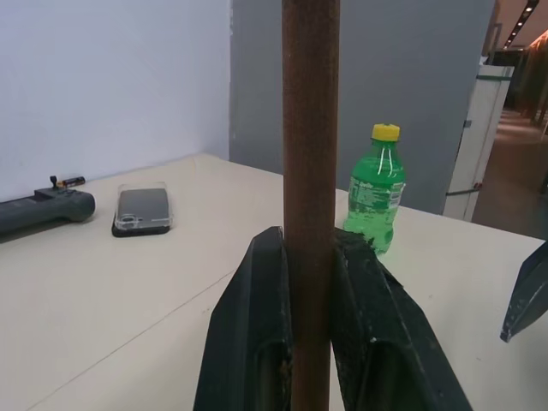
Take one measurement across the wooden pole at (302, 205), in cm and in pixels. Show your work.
Real size ≈ 1.1 cm
Edges: (284, 205), (334, 205)
Apparent size = 334 − 284 = 50 px
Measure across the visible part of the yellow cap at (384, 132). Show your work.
Real size ≈ 2.9 cm
Edges: (372, 131), (399, 134)
Apparent size = √((399 − 372)² + (134 − 131)²) = 27 px
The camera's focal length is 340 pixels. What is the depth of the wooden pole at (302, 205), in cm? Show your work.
Distance = focal length × real size / apparent size = 340 × 1.1 / 50 = 7.5 cm
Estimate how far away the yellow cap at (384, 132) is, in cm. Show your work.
Distance = focal length × real size / apparent size = 340 × 2.9 / 27 = 36.5 cm
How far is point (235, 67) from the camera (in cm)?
88.7
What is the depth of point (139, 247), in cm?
43.0
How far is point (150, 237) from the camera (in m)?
0.46
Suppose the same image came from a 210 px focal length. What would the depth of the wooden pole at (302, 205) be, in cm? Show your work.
Distance = focal length × real size / apparent size = 210 × 1.1 / 50 = 4.6 cm
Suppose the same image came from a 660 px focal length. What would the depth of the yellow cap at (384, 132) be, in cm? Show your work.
Distance = focal length × real size / apparent size = 660 × 2.9 / 27 = 70.9 cm
